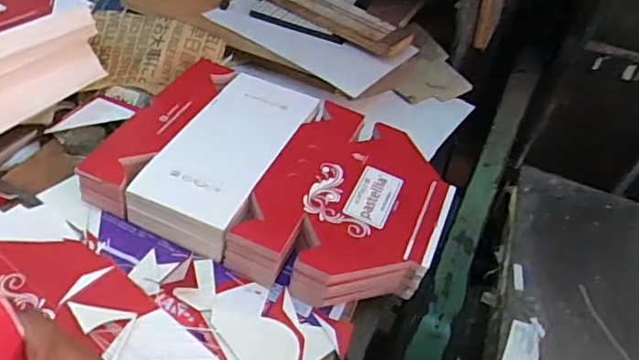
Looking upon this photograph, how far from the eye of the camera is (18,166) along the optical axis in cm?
67.3

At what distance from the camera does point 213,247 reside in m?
0.60

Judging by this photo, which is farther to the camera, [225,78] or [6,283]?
[225,78]

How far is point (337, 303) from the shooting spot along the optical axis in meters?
0.58

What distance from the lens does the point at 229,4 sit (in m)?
0.91

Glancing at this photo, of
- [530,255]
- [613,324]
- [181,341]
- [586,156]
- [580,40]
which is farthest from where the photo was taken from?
[586,156]

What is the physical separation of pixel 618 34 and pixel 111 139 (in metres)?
0.70

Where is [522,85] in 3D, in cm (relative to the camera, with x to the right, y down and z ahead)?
(32.3, -15.1, 90.1)

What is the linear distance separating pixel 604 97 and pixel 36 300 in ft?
2.97

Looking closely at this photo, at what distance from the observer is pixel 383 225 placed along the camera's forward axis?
604mm

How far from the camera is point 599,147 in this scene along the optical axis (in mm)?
1037

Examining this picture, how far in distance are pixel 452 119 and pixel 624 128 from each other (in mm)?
347

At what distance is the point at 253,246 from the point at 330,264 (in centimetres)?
8.1

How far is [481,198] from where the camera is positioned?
795 millimetres

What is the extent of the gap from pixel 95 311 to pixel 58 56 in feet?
1.29

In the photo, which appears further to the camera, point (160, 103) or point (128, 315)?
point (160, 103)

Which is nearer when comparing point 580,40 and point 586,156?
point 580,40

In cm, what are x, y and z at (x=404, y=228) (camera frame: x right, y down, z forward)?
(9.3, 5.3, 60.9)

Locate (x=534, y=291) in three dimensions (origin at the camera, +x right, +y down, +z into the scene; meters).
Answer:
(0.218, 0.113, 0.571)

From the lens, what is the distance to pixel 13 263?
51.5 centimetres

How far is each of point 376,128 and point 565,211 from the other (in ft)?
0.93

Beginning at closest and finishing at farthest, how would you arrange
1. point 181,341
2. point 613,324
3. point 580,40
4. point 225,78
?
point 181,341 → point 613,324 → point 225,78 → point 580,40

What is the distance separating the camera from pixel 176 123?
0.66m
